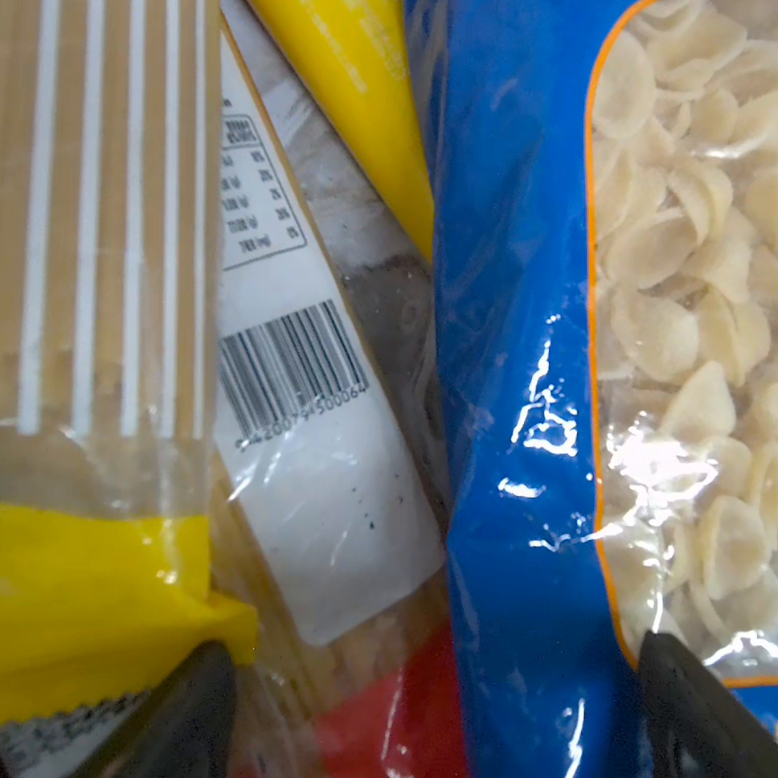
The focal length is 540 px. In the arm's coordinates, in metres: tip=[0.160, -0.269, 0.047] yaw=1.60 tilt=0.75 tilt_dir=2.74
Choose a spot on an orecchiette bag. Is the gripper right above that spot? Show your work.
Orecchiette bag: pixel (762, 364)
Spot straight below the gripper: (413, 662)
Error right in the picture ≈ 0.059 m
Error up in the picture ≈ 0.052 m
Picture right, in the arm's axes = (cos(yaw), sin(yaw)) = (cos(1.60), sin(1.60)) = (-0.029, 1.000)
Picture up, in the arm's axes = (-sin(yaw), cos(yaw)) = (-1.000, -0.029)
Move = error right × picture right + error up × picture up = 0.059 × (-0.029, 1.000) + 0.052 × (-1.000, -0.029) = (-0.054, 0.057) m
New position = tip + move = (0.160, -0.269) + (-0.054, 0.057) = (0.106, -0.212) m
Length of the move = √((-0.054)² + 0.057²) = 0.079 m
Lined up (within 0.02 m)? 0.079 ≥ 0.02, so no
